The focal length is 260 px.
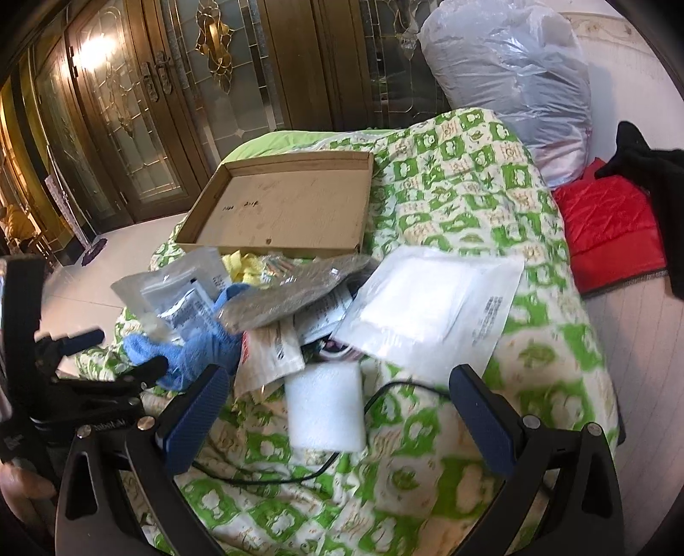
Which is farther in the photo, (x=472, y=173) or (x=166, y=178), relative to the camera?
(x=166, y=178)

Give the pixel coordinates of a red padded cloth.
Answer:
(607,231)

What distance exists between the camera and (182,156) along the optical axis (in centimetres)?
116.0

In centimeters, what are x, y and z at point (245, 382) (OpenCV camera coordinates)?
(-8.3, 8.4, 21.5)

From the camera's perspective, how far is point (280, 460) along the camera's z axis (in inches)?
7.92

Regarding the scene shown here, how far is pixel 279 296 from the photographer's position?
0.215 meters

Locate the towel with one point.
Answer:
(193, 351)

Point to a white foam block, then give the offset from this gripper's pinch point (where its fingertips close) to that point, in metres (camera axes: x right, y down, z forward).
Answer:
(325, 406), offset (-0.012, 0.063, 0.078)

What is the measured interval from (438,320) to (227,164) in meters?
0.484

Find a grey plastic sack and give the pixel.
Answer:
(513, 73)

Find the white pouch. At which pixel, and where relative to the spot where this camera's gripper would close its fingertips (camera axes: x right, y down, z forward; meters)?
(432, 312), offset (0.067, -0.019, 0.053)

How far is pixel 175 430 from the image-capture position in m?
0.062

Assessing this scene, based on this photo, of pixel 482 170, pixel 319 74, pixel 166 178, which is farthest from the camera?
pixel 166 178

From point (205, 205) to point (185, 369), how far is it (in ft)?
1.043

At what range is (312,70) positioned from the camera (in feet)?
2.680

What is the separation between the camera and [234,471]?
0.614 ft

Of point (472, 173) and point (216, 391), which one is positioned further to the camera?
point (472, 173)

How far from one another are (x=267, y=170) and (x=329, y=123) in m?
0.761

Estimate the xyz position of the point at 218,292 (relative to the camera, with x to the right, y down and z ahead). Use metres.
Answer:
(-0.137, 0.004, 0.281)

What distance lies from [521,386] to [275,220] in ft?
1.244

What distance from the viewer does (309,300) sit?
0.745ft

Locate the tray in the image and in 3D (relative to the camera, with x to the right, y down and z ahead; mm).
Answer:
[291, 205], at (-75, -132, 405)

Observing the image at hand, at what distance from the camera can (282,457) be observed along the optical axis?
203 millimetres
